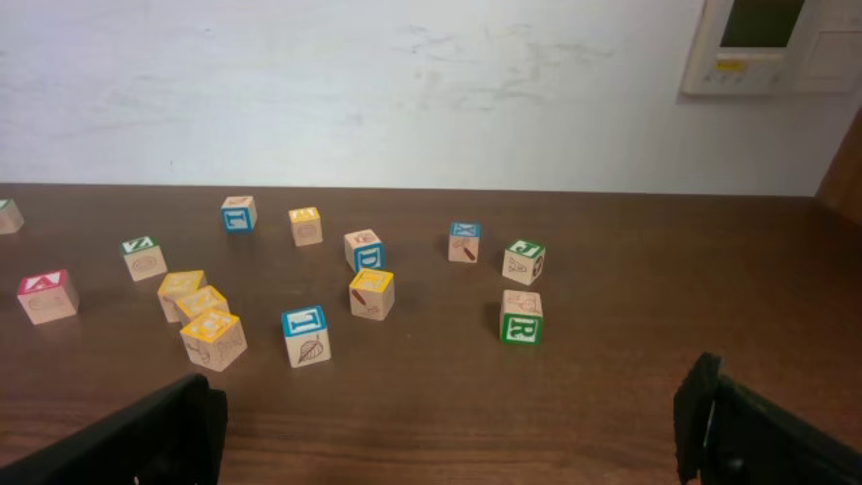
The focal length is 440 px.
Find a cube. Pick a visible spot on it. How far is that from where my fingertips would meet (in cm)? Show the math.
Where the fingertips would meet: pixel (426, 401), depth ≈ 9.5 cm
Cube: pixel (303, 322), depth ≈ 32.4 cm
Ahead = object depth - fingertip depth = 32.4 - 9.5 = 22.9 cm
Right of the fingertips ≈ -9.1 cm
Down from the fingertips ≈ 2.6 cm
Total distance = √(ahead² + right² + down²) = √(22.9² + (-9.1)² + 2.6²) = 24.8 cm
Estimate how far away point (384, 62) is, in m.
0.55
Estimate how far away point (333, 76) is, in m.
0.55
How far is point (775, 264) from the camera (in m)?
0.47
